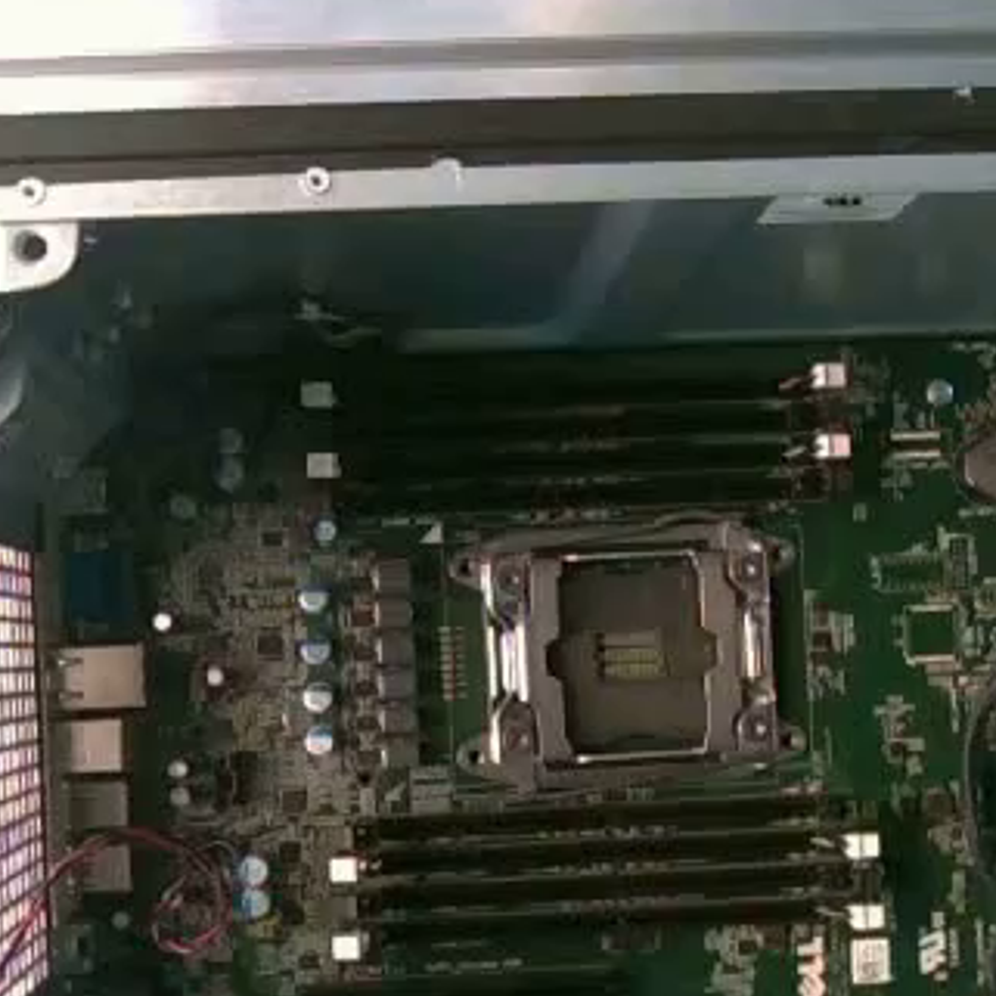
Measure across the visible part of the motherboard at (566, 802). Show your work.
Actual size ≈ 25.8 cm
Endpoints: (72, 802), (957, 802)
Size in pixels = 957 − 72 = 885 px
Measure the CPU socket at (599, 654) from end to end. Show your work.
Actual size ≈ 8.3 cm
Endpoints: (489, 665), (770, 639)
Size in pixels = √((770 − 489)² + (665 − 639)²) = 282 px
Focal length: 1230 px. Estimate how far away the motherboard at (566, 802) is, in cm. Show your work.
Distance from the camera = focal length × actual size ÷ size in pixels = 1230 × 25.8 ÷ 885 = 35.9 cm
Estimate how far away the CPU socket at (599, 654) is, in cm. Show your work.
Distance from the camera = focal length × actual size ÷ size in pixels = 1230 × 8.3 ÷ 282 = 36.2 cm
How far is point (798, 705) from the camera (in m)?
0.364
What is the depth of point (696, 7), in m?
0.392
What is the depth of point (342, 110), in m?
0.216
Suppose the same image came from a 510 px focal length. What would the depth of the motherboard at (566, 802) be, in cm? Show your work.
Distance from the camera = focal length × actual size ÷ size in pixels = 510 × 25.8 ÷ 885 = 14.9 cm
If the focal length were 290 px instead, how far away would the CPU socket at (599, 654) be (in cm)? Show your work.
Distance from the camera = focal length × actual size ÷ size in pixels = 290 × 8.3 ÷ 282 = 8.5 cm
